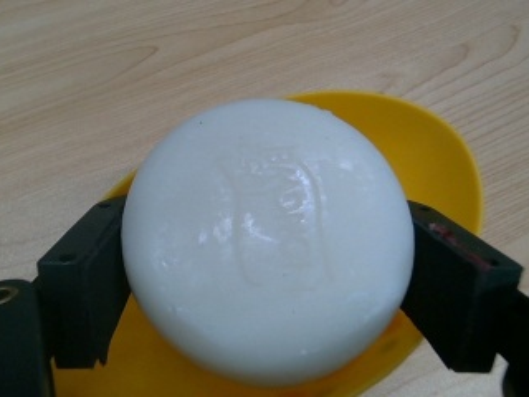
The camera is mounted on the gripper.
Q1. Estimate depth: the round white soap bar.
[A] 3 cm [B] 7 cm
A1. [B] 7 cm

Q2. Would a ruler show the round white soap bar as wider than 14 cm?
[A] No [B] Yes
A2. [A] No

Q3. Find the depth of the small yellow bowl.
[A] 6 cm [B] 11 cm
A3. [B] 11 cm

